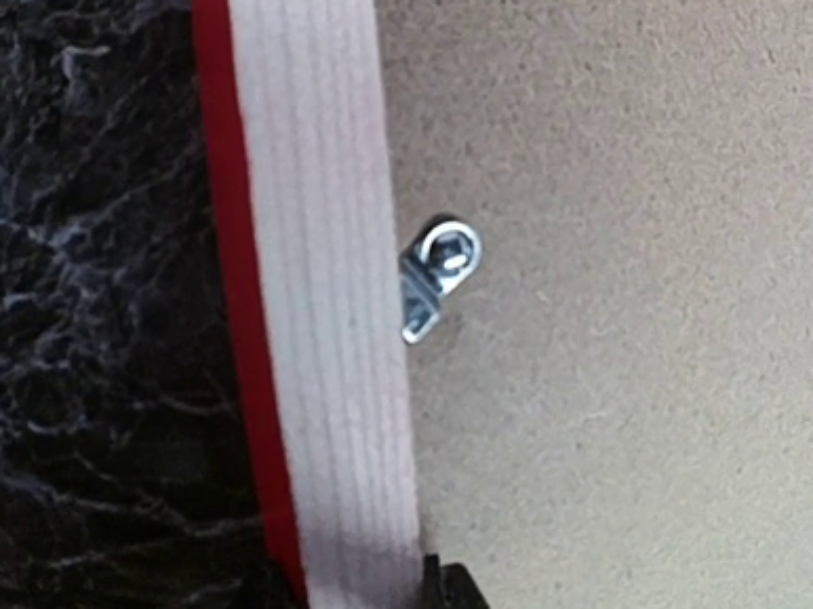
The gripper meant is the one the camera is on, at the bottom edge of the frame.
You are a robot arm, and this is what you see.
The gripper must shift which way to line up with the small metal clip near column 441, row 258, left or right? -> Right.
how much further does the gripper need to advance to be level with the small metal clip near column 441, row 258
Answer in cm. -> 1.8 centimetres.
